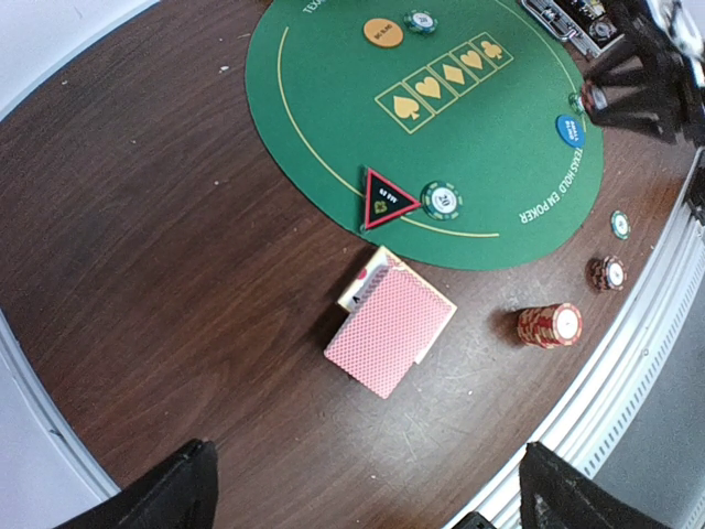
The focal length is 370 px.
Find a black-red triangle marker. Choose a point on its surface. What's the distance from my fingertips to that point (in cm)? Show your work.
Where the fingertips would meet: pixel (365, 467), depth: about 9.3 cm
Black-red triangle marker: pixel (388, 201), depth: about 34.4 cm
Forward = object depth - fingertip depth = 34.4 - 9.3 = 25.1 cm
Right of the fingertips: about 2.4 cm
Down from the fingertips: about -12.3 cm
Total distance = sqrt(forward^2 + right^2 + down^2) = sqrt(25.1^2 + 2.4^2 + (-12.3)^2) = 28.1 cm
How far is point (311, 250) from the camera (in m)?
0.34
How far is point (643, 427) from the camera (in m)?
0.38
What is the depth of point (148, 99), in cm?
32.7
